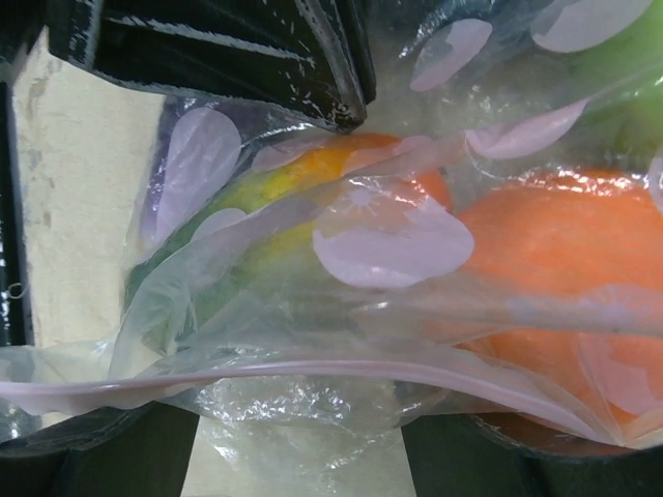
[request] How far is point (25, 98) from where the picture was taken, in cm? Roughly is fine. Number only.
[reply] 24
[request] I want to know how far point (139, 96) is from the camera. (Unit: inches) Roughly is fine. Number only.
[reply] 9
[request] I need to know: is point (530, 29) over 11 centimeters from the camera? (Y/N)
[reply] Y
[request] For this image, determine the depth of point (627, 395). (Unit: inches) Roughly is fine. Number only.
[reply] 5
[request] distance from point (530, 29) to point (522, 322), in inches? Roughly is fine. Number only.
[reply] 4
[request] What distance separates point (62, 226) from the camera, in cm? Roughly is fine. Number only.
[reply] 23
